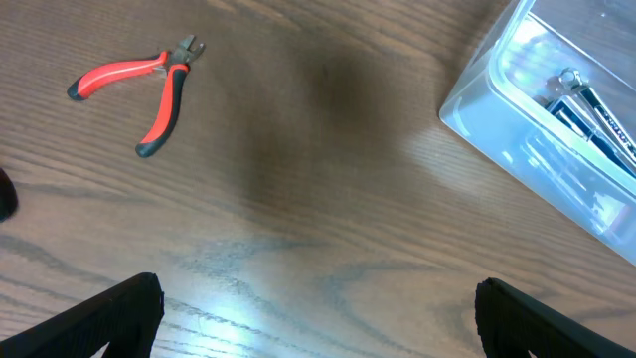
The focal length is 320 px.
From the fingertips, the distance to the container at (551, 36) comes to 0.38 m.
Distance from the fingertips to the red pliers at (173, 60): 0.25 m.
